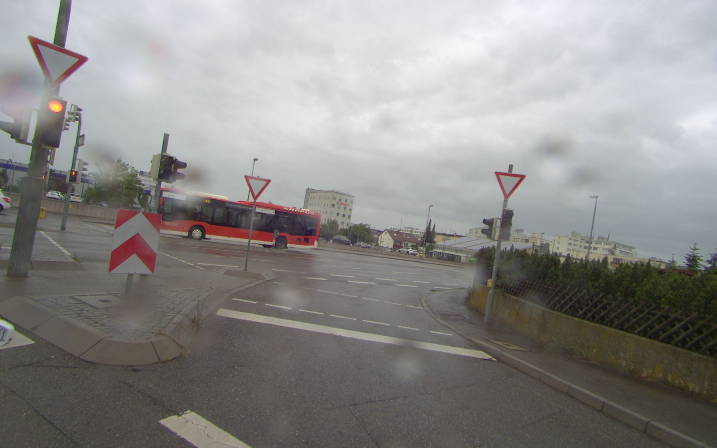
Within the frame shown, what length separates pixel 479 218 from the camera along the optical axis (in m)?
10.5

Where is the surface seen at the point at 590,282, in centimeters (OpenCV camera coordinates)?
(463, 93, 742)

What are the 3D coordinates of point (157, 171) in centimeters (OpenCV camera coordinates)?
(-479, -143, 869)

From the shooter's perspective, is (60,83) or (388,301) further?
(388,301)

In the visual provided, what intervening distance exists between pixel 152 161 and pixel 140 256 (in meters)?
5.07

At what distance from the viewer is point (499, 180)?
10.2 meters

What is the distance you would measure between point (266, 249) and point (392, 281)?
31.1 ft

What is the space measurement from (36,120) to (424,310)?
9783 mm

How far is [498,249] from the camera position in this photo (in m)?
12.6

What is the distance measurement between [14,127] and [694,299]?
37.0 ft

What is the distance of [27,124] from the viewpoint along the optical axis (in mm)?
6207

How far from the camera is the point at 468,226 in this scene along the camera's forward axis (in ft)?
34.7

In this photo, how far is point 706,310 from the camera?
18.4 ft

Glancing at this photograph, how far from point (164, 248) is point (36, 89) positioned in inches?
171

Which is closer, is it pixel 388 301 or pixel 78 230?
pixel 78 230

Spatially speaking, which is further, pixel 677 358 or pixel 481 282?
pixel 481 282

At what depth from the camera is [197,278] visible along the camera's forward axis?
31.2 feet

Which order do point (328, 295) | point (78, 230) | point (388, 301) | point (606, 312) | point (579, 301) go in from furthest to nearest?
point (388, 301) > point (328, 295) > point (579, 301) > point (606, 312) > point (78, 230)

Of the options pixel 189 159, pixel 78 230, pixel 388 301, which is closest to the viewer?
pixel 78 230

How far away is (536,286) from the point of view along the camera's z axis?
8878mm

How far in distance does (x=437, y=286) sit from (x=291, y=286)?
37.4ft

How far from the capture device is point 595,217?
2995cm

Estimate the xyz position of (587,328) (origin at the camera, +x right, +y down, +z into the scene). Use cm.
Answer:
(441, 176, 716)
